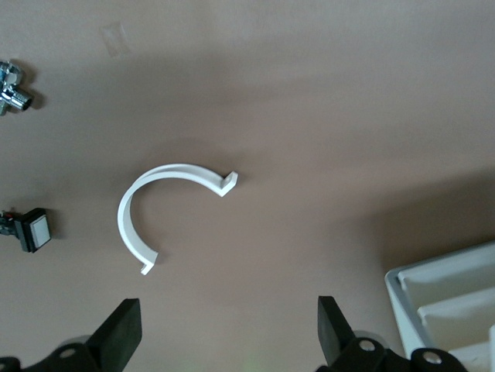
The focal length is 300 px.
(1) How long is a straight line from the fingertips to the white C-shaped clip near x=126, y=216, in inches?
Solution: Something like 10.8 in.
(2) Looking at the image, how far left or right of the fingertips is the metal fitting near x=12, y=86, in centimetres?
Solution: Close to 23.9 cm left.
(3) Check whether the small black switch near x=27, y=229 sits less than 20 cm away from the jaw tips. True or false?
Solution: False.
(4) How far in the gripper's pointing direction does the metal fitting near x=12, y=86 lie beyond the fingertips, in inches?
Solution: 6.4 in from the fingertips.
